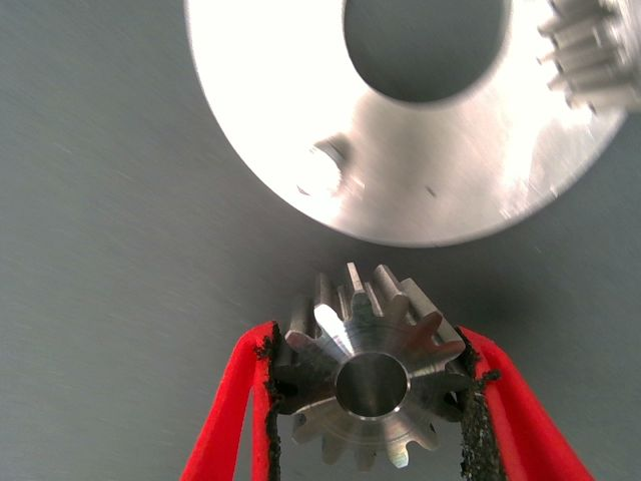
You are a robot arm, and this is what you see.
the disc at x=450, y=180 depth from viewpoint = 123 mm
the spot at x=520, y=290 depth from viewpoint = 139 mm
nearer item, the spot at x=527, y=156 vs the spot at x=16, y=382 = The spot at x=527, y=156
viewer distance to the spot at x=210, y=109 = 122 mm
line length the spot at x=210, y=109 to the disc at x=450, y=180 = 79 mm
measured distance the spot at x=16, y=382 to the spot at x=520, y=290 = 190 mm
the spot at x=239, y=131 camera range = 120 mm
